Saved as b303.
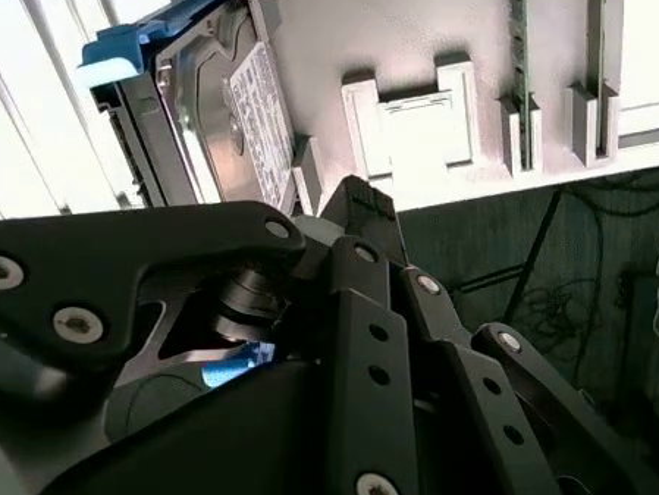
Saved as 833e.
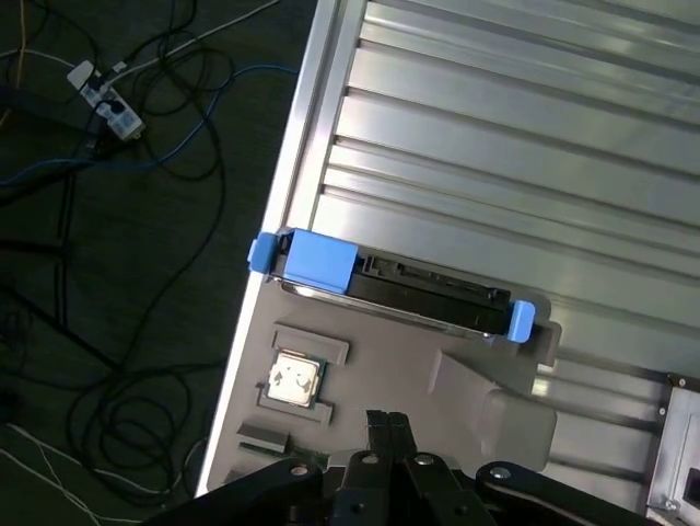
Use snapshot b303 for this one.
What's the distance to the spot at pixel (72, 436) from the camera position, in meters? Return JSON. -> {"result_m": 0.070}
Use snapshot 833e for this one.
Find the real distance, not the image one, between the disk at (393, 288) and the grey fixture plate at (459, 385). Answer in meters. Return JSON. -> {"result_m": 0.113}
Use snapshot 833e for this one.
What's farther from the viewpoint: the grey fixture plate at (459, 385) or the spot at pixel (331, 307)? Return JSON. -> {"result": "spot at pixel (331, 307)"}
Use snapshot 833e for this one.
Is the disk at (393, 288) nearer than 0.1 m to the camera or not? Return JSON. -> {"result": false}
